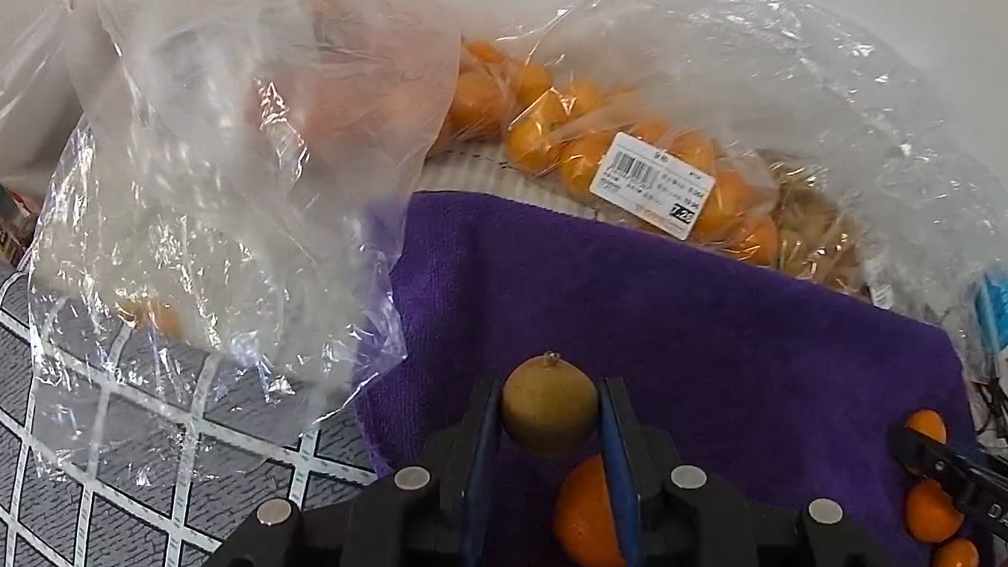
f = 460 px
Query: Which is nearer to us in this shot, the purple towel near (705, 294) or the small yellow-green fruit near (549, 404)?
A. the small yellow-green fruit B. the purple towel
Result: A
